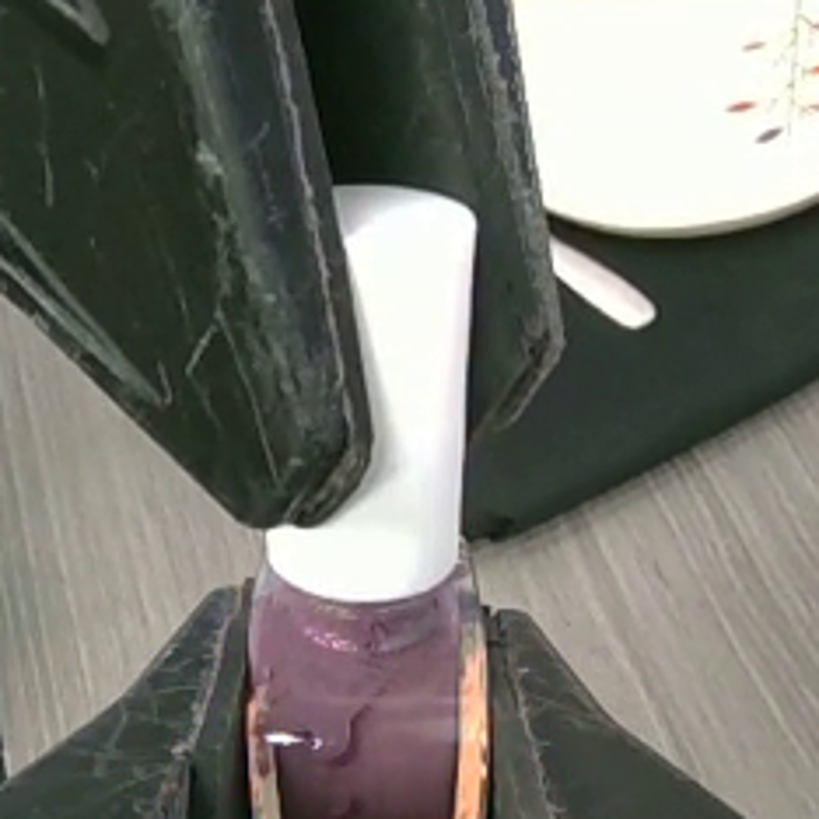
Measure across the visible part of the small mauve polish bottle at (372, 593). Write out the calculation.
Actual span: about 1.9 cm
Edge pixels: (257, 593), (474, 593)
Span in pixels = 474 - 257 = 217 px
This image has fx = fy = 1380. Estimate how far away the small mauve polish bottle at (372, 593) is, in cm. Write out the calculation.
Depth = focal length * actual span / span in pixels = 1380 * 1.9 / 217 = 12.1 cm
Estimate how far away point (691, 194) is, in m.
0.55
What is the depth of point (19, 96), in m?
0.10
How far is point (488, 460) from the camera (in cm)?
50.2
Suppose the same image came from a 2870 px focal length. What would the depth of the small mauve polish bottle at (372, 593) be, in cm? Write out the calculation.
Depth = focal length * actual span / span in pixels = 2870 * 1.9 / 217 = 25.1 cm
